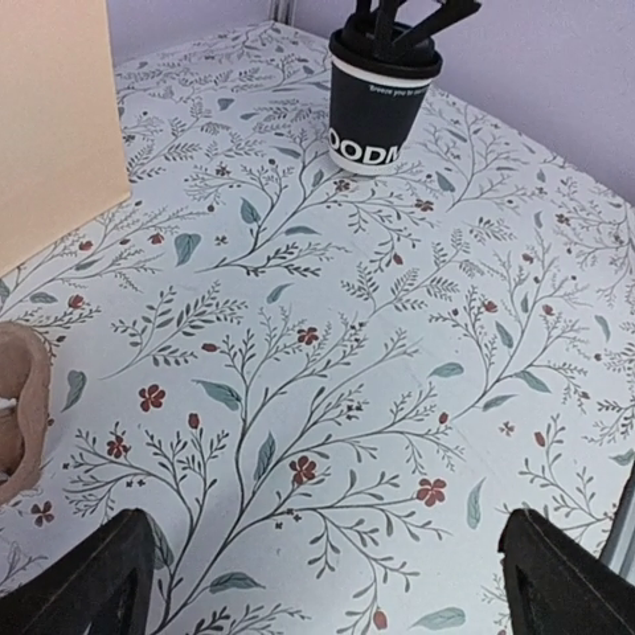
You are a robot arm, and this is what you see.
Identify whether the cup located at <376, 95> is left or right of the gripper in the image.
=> right
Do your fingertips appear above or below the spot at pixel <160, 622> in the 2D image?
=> above
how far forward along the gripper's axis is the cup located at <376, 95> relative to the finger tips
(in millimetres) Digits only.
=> 278
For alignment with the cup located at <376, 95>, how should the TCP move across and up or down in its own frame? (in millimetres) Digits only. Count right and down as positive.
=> 35, -99
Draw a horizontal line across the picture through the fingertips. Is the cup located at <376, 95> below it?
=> no
